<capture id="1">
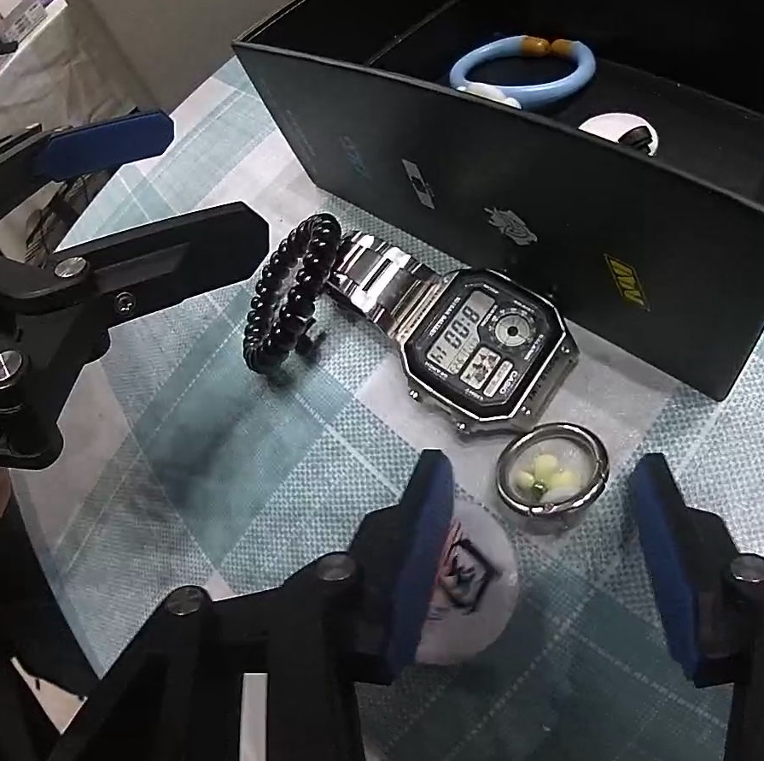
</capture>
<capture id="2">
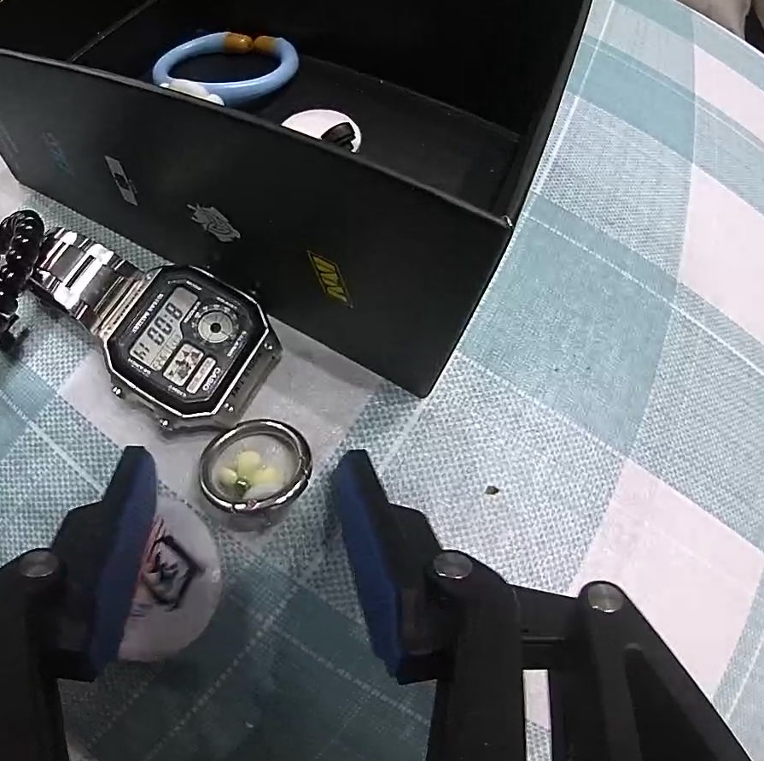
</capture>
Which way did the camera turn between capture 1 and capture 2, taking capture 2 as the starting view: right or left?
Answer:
left
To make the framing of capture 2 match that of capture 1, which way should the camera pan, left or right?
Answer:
left
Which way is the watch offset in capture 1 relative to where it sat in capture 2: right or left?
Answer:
right
